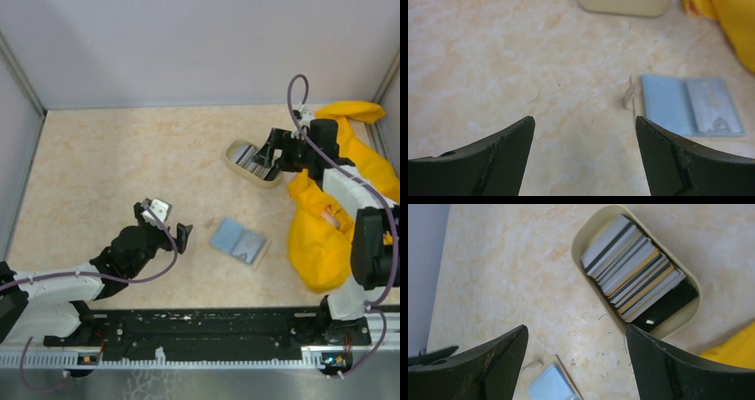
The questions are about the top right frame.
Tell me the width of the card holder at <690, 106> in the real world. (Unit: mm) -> Approximately 134 mm
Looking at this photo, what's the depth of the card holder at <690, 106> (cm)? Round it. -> Approximately 26 cm
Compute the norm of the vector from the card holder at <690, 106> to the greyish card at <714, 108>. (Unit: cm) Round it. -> Approximately 3 cm
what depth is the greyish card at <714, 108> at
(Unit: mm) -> Approximately 253 mm
